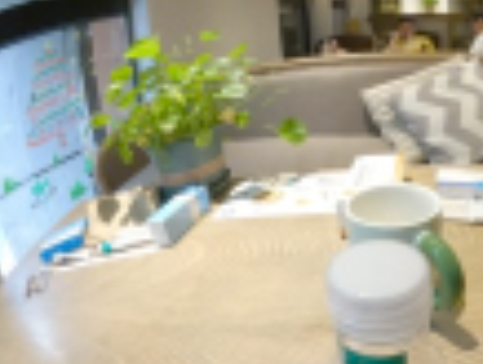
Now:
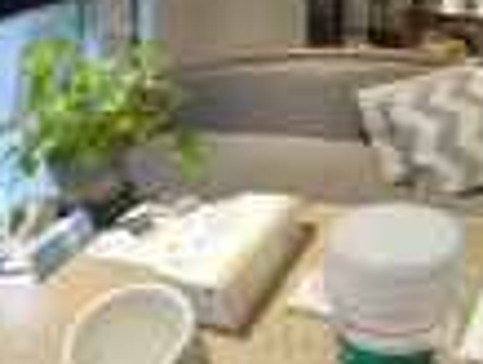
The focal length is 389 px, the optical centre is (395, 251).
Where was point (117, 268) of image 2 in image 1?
[260, 221]
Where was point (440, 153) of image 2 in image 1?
[449, 134]
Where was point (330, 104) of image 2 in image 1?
[338, 104]
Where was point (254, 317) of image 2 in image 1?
hidden
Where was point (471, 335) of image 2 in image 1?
out of view
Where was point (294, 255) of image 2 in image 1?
hidden
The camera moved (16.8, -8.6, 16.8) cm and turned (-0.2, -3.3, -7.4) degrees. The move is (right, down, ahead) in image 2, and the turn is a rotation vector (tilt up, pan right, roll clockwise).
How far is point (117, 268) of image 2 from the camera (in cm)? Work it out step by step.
Same point in image 1: (260, 221)
Lens distortion: too large to triangulate
Depth ≈ 36.4 cm
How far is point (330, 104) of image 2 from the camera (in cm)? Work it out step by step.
Same point in image 1: (338, 104)
Lens distortion: too large to triangulate
Depth ≈ 130.1 cm
